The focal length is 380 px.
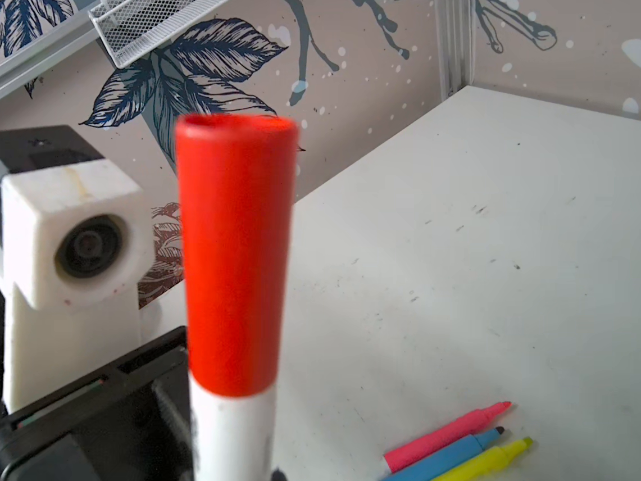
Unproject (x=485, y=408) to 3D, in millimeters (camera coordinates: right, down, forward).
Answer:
(143, 144, 377)

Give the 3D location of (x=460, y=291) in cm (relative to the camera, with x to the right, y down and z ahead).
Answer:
(15.0, 5.6, 47.2)

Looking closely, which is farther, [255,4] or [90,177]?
[255,4]

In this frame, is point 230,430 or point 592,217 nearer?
point 230,430

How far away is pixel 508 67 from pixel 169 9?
22.07 inches

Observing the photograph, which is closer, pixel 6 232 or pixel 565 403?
pixel 6 232

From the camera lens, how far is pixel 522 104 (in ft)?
2.25

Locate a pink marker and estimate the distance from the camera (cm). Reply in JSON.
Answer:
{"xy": [445, 436], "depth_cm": 35.4}

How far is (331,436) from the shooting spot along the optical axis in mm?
385

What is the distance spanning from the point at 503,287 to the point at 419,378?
0.444 ft

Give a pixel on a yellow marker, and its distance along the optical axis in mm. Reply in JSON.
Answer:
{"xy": [462, 475], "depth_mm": 331}

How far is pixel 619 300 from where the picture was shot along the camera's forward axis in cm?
42.5

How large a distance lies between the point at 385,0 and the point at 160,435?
0.72 meters

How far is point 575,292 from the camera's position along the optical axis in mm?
440

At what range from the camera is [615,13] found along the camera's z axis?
0.60 metres

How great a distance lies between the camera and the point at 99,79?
1.617 ft

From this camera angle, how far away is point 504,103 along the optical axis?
2.308 feet

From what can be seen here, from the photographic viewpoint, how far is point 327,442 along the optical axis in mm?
381

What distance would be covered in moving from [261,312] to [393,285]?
46.0 cm
